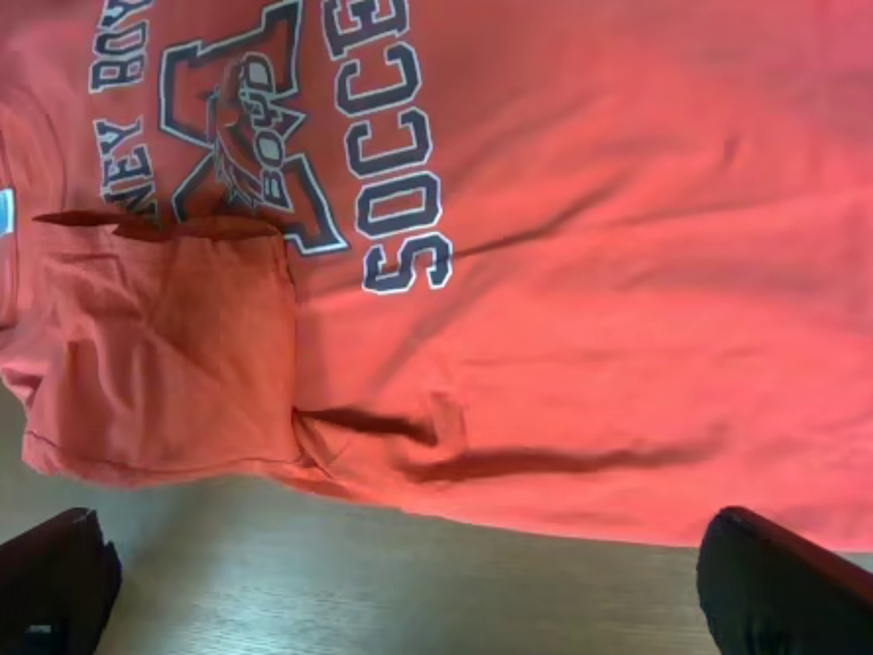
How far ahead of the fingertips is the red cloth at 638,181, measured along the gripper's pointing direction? Looks like 19.9 centimeters.
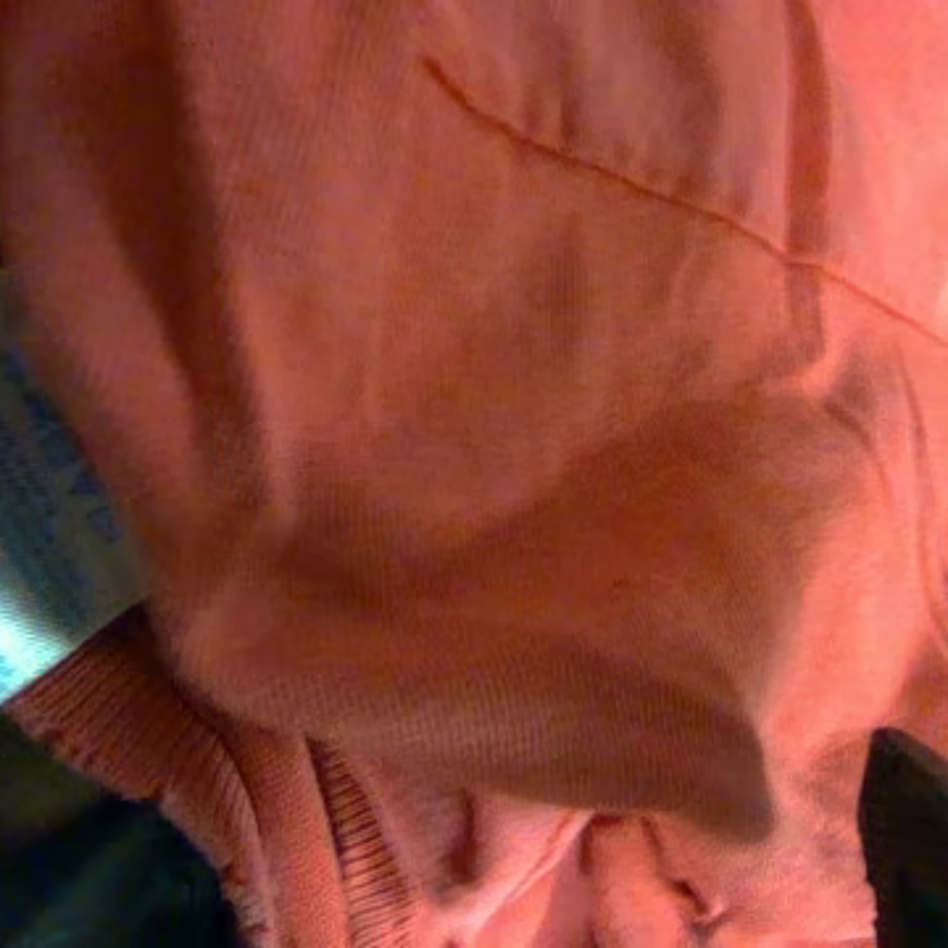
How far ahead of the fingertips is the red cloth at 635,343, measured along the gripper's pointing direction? Looks like 3.8 centimeters.
